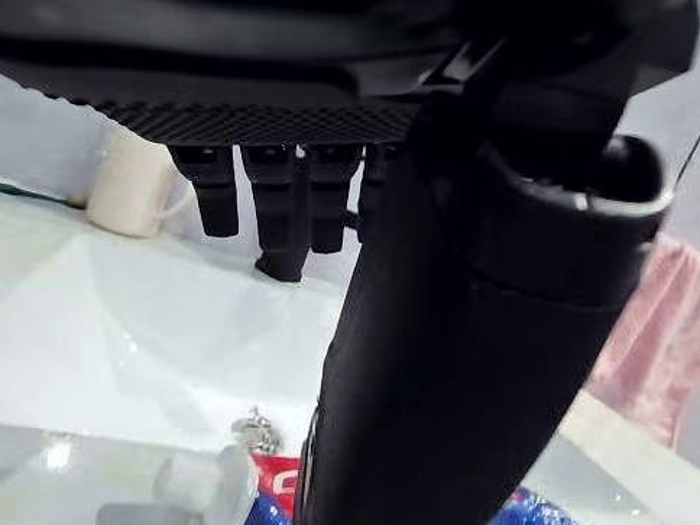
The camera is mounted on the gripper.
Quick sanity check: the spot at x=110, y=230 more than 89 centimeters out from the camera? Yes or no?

No

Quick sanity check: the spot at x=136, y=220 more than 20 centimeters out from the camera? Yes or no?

Yes

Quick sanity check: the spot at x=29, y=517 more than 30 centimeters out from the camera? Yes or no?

No

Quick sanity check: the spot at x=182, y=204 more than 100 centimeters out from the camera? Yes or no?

No

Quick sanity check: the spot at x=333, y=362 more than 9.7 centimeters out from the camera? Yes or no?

No

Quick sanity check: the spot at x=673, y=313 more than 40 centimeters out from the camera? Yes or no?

Yes

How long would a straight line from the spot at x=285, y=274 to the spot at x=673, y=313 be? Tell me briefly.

My estimate is 71.9 centimeters.

